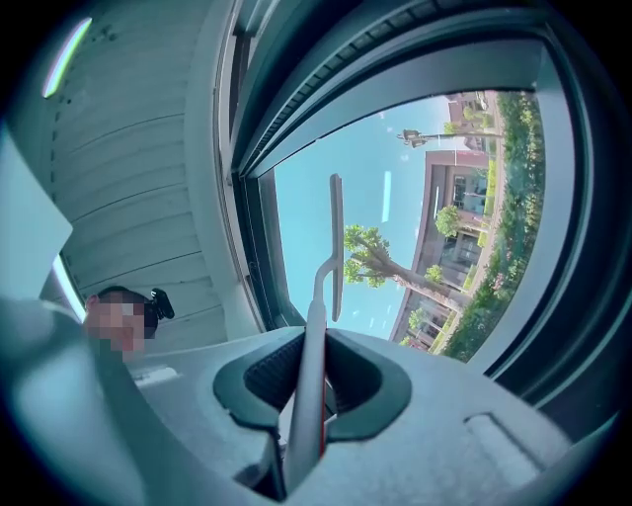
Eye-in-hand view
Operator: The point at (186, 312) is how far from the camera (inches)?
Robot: 53.2
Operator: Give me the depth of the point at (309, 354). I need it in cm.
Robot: 8.7
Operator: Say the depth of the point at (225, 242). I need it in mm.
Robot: 1189
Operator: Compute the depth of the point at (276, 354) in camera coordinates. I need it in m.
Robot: 0.070
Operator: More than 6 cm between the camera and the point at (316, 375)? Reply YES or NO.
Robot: YES.
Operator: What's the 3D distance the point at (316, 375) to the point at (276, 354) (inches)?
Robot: 1.1
